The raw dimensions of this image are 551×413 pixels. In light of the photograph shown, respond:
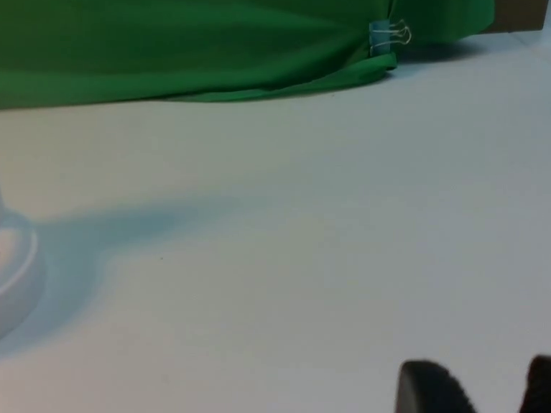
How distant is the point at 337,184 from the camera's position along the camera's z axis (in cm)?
48.7

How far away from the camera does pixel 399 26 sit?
25.53 inches

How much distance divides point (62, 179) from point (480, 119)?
0.354 metres

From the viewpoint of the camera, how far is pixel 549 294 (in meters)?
0.379

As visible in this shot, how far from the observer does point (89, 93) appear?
0.610m

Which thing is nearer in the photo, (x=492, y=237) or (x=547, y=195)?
(x=492, y=237)

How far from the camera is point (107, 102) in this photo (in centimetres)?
61.8

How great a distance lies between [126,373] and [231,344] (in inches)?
2.24

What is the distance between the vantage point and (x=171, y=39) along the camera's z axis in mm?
602

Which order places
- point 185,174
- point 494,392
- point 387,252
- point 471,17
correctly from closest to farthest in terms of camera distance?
point 494,392, point 387,252, point 185,174, point 471,17

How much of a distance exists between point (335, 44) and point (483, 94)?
144mm

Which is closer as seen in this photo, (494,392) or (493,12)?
(494,392)

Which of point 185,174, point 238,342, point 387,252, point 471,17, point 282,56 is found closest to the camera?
point 238,342

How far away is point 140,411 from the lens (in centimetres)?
30.5

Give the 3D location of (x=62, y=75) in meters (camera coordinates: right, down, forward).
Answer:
(-0.198, -0.122, 0.601)

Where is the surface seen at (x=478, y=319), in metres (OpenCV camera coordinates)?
(0.110, 0.061, 0.360)

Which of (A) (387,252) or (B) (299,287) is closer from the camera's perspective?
(B) (299,287)

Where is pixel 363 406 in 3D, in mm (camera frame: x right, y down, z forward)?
(42, 95, 309)

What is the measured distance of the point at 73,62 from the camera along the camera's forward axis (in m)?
0.597

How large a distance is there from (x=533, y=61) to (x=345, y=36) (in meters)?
0.203

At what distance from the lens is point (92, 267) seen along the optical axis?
1.320 ft

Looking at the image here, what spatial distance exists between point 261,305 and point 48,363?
120 millimetres

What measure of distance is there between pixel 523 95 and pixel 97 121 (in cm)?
39.0
